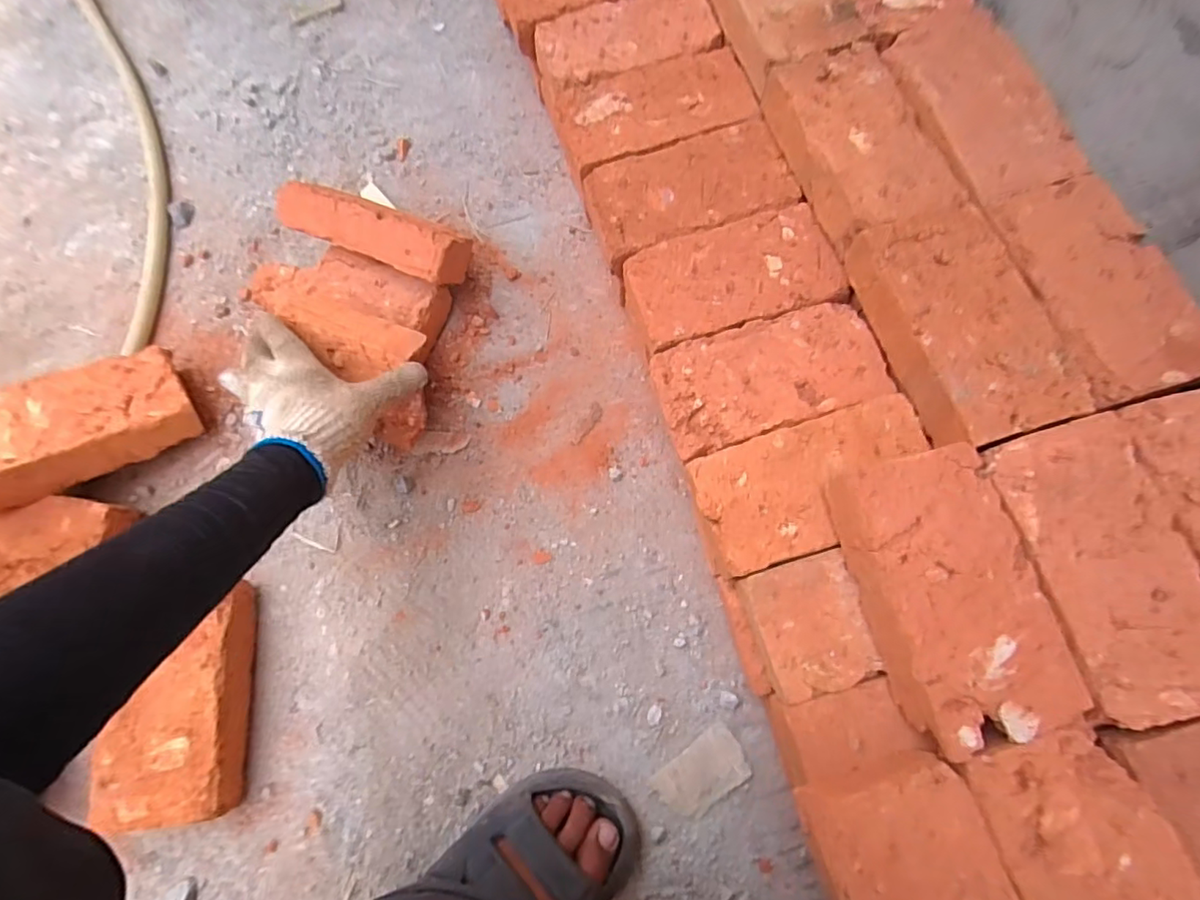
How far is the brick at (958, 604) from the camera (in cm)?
41.1
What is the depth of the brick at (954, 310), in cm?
46.7
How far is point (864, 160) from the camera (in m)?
0.50
